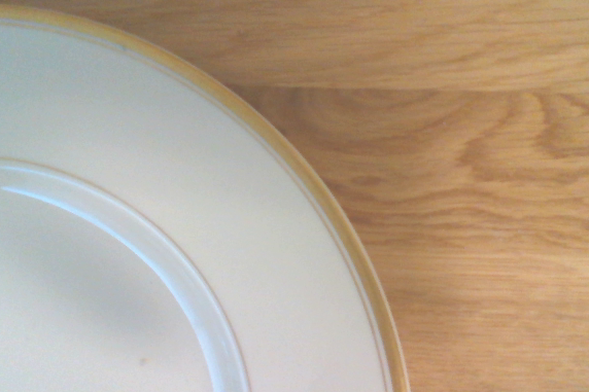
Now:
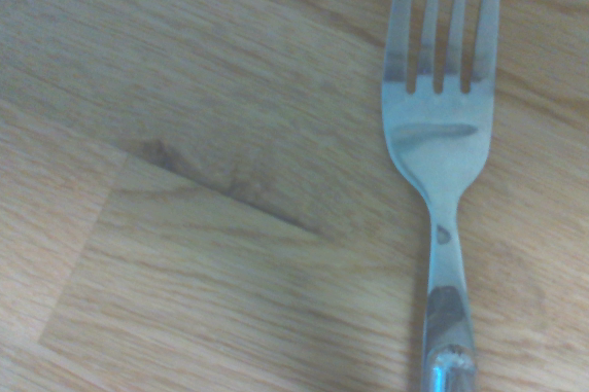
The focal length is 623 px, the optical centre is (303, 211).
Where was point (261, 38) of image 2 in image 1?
out of view
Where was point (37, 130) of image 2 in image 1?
out of view
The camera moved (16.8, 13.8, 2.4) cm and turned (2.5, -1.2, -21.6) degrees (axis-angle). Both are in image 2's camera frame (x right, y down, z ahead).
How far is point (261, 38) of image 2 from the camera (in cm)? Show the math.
Match in image 1: out of view, so can't triangulate
Depth ≈ 15.3 cm
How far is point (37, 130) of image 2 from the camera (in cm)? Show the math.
Match in image 1: out of view, so can't triangulate
Depth ≈ 15.2 cm
